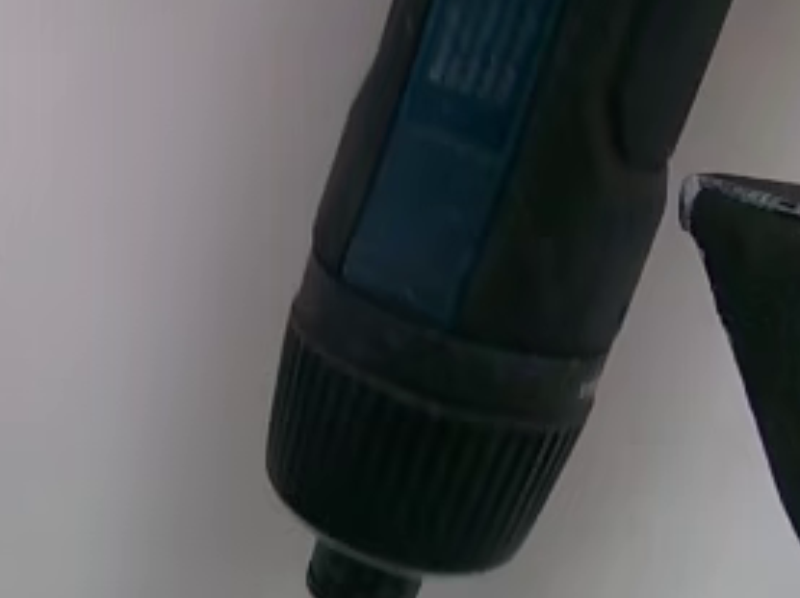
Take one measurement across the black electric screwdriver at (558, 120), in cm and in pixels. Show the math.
Actual size ≈ 3.3 cm
Edges: (380, 53), (667, 161)
Apparent size = √((667 - 380)² + (161 - 53)²) = 307 px
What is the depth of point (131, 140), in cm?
16.8
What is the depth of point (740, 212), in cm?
10.2
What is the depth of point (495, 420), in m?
0.122
